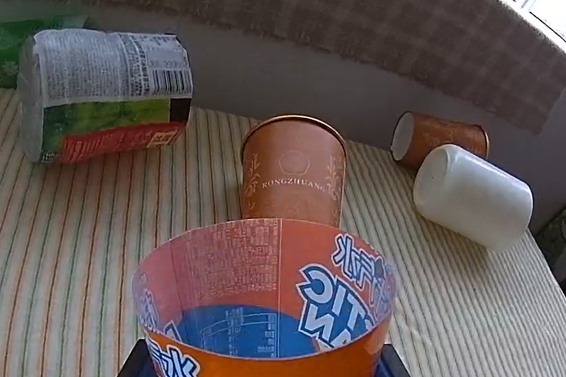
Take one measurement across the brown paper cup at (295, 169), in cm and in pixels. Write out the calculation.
True size: about 6.4 cm
Opposite edges: (242, 164), (345, 174)
Size in the image = sqrt((345 - 242)^2 + (174 - 164)^2) = 103 px
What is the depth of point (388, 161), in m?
0.40
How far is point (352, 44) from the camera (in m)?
0.36
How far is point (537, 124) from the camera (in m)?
0.47
